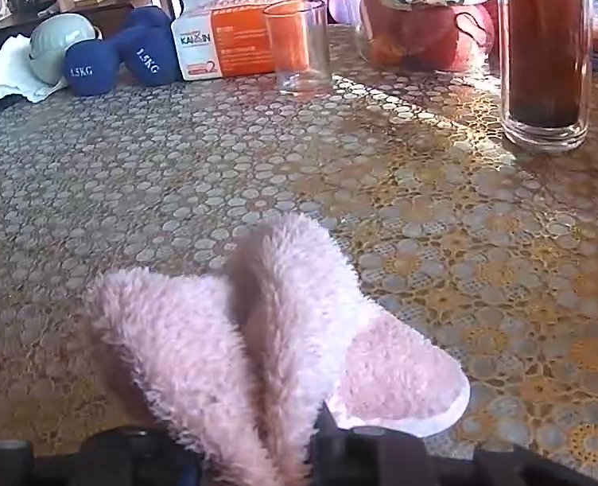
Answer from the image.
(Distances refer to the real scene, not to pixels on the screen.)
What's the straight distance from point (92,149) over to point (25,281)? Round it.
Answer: ~18 cm
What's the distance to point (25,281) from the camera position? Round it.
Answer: ~34 cm
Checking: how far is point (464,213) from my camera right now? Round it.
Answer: ~33 cm
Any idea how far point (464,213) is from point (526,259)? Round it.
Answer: ~5 cm
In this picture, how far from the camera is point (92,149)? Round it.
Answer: ~48 cm
